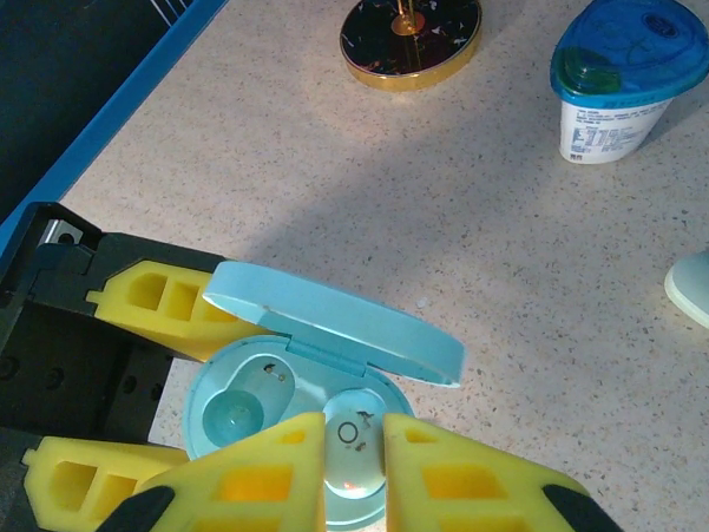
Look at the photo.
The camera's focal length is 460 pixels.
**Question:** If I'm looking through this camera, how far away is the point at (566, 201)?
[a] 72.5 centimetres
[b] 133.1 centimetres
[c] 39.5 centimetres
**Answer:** c

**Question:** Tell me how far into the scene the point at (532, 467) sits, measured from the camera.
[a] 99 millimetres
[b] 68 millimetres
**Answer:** b

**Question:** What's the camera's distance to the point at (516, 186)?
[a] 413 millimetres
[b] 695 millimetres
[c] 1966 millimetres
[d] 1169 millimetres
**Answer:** a

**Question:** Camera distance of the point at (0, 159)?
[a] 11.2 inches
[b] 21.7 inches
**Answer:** b

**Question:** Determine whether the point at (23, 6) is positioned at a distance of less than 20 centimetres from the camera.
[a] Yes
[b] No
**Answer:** b

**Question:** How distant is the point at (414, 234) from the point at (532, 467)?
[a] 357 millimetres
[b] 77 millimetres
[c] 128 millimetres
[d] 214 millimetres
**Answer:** a

